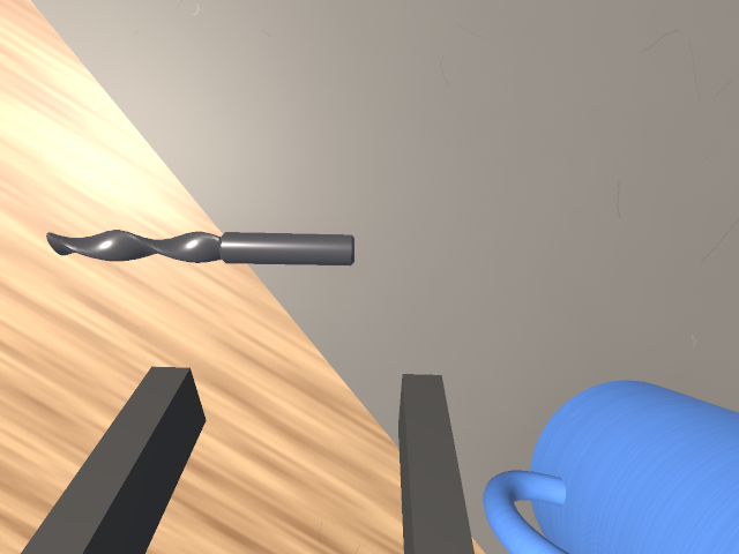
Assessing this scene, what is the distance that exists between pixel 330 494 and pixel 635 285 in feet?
0.532

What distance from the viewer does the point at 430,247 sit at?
17.0cm

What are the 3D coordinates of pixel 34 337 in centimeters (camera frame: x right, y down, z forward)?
(-13.9, 2.5, 16.1)

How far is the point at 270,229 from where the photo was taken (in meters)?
0.166

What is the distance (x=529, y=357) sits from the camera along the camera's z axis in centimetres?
17.1

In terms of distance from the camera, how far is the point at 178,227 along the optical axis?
0.165 meters

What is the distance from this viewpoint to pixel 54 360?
16.1cm

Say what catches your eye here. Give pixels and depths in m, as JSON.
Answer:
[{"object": "mug", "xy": [626, 477], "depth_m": 0.123}]

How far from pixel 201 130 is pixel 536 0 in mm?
158

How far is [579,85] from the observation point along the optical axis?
6.85 inches

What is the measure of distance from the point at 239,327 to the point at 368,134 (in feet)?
0.327

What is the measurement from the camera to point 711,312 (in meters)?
0.176

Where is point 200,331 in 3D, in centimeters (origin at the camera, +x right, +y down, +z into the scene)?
(-7.1, 2.3, 16.5)

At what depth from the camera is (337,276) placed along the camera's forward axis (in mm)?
168
